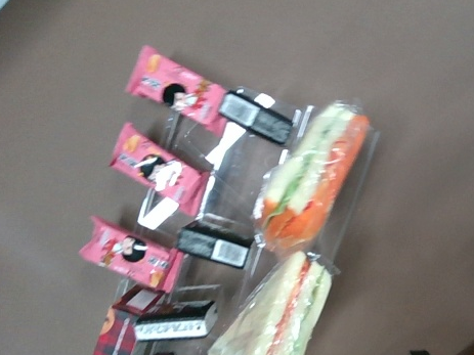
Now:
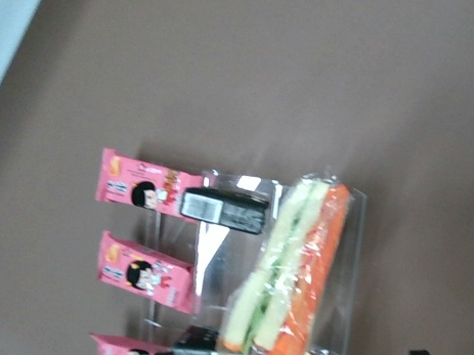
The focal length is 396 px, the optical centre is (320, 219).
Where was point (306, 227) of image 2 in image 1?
[334, 138]
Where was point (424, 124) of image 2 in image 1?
[428, 97]
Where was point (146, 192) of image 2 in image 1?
[177, 95]
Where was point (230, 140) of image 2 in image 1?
[257, 70]
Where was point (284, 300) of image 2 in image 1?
[313, 183]
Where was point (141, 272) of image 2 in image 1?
[156, 166]
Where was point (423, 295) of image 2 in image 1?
[394, 245]
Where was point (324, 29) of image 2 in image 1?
out of view
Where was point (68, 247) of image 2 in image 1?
[78, 134]
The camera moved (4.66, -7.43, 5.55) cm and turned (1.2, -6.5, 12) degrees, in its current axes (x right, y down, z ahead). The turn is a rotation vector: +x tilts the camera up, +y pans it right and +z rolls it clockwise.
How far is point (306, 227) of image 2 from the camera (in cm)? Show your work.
Same point in image 1: (334, 138)
Lens distortion: small
With the camera's turn undone = (334, 138) rotated by (-1.2, 6.5, -12) degrees = (362, 140)
Disparity in y = 140 - 227 = -87 px
Pixels from centre = 140 - 219 = -79 px
Depth = (focal length * move down - pixels from centre * move ahead) / disparity = (396 * (-7.43) - (-79) * 5.55) / (-87) = (-2942.28 - (-438.45)) / (-87) = -2503.83 / (-87) = 28.8 cm
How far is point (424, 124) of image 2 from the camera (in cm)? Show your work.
Same point in image 1: (428, 97)
Lens distortion: small
With the camera's turn undone = (428, 97) rotated by (-1.2, 6.5, -12) degrees = (449, 77)
Disparity in y = 77 - 124 = -47 px
Pixels from centre = 77 - 219 = -142 px
Depth = (focal length * move down - pixels from centre * move ahead) / disparity = (396 * (-7.43) - (-142) * 5.55) / (-47) = (-2942.28 - (-788.1)) / (-47) = -2154.18 / (-47) = 45.8 cm
